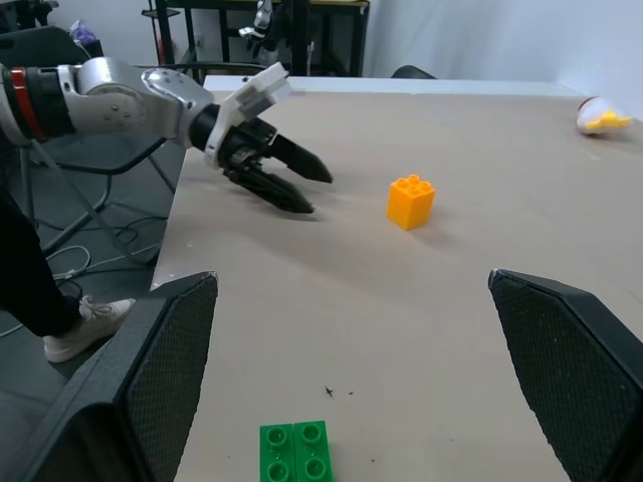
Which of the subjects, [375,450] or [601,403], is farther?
[375,450]

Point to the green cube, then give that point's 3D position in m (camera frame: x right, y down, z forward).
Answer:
(296, 452), at (-0.009, 0.093, 0.173)

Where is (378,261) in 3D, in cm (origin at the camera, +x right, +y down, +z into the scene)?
(5.1, 1.8, 33.7)

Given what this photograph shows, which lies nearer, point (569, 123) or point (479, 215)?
point (479, 215)

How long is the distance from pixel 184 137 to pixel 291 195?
0.121m

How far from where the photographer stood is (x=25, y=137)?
1.137ft

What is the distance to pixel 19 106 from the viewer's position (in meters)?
0.329

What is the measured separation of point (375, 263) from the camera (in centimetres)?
33.4

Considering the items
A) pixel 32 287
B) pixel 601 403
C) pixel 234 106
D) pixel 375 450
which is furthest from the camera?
pixel 32 287

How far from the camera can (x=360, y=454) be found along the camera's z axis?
8.11 inches

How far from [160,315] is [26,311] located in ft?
3.746

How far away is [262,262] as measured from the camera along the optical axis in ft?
1.073

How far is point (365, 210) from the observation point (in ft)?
1.318

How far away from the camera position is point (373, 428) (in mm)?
217

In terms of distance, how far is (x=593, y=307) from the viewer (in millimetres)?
73

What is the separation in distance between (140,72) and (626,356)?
1.346ft

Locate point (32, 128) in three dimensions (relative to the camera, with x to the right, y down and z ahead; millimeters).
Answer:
(-247, -98, 341)

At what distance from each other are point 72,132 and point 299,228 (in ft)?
0.739
